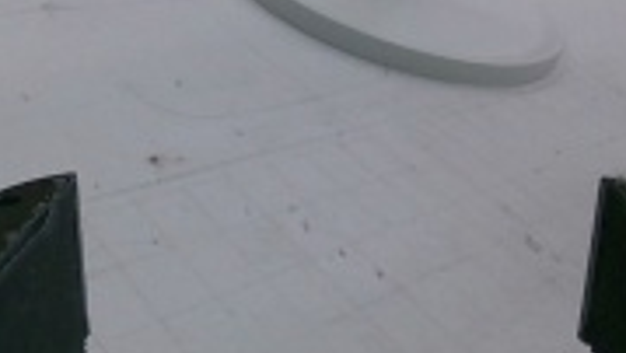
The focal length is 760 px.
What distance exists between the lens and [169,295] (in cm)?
22.2

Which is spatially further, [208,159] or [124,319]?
[208,159]

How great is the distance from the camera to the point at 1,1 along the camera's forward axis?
0.34m

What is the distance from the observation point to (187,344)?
20.9cm

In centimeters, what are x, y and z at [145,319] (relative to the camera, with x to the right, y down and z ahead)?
(-4.8, 4.1, 21.2)

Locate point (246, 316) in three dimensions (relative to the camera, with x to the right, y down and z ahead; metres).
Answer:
(-0.020, 0.042, 0.225)

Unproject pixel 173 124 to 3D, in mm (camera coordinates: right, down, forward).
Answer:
(-55, -20, 295)

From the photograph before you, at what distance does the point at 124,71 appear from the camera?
31.5 centimetres

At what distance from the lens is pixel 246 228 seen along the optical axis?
256 millimetres

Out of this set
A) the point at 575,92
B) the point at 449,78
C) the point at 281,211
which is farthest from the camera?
the point at 575,92

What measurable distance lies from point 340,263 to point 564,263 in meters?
0.09

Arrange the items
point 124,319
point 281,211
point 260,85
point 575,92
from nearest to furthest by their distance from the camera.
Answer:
1. point 124,319
2. point 281,211
3. point 260,85
4. point 575,92

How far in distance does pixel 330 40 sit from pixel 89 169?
0.564ft

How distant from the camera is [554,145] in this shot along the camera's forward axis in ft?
1.22

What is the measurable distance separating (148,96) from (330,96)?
0.281 ft

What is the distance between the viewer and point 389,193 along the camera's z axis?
0.30m

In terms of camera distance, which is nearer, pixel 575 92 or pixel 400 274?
pixel 400 274

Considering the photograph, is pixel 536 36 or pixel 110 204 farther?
pixel 536 36

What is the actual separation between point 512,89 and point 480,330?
0.636ft

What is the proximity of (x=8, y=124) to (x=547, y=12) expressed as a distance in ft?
1.27

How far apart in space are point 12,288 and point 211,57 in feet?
0.92

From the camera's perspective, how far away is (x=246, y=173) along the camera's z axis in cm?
28.2

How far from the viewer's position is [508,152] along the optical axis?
0.35m
